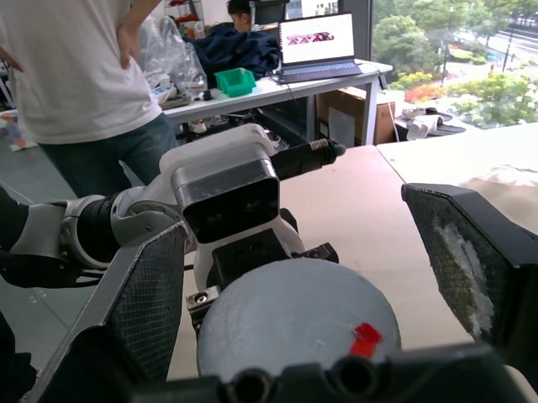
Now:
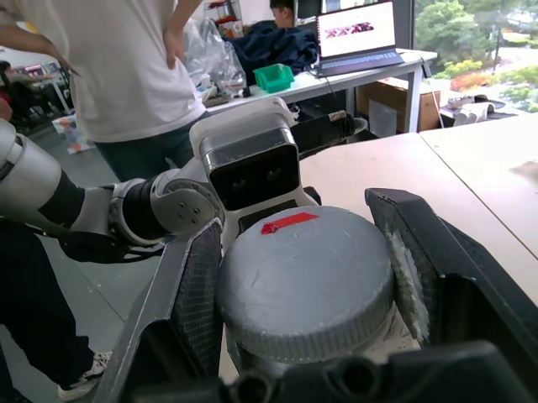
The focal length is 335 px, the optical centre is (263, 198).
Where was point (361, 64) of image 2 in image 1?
[322, 72]
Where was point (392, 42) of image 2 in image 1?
[351, 53]
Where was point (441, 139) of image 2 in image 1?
[398, 153]
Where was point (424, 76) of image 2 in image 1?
[381, 87]
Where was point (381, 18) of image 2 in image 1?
[341, 29]
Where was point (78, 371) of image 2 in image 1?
[18, 392]
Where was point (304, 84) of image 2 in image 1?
[266, 89]
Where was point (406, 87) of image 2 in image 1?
[364, 97]
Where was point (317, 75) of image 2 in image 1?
[279, 82]
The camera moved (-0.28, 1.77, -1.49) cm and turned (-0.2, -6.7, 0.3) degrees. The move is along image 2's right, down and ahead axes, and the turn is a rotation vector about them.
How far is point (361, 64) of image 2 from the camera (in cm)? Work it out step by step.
Match in image 1: (322, 72)
Lens distortion: small
Without the rotation = (322, 72) rotated by (0.2, 6.7, -0.3) degrees = (363, 67)
Shift in y = 67 - 64 = 3 px, too small to triangulate
Depth ≈ 127.0 cm
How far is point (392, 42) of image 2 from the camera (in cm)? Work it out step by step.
Match in image 1: (351, 53)
Lens distortion: small
Without the rotation = (351, 53) rotated by (0.2, 6.7, -0.3) degrees = (394, 45)
Shift in y = 45 - 42 = 3 px, too small to triangulate
Depth ≈ 131.6 cm
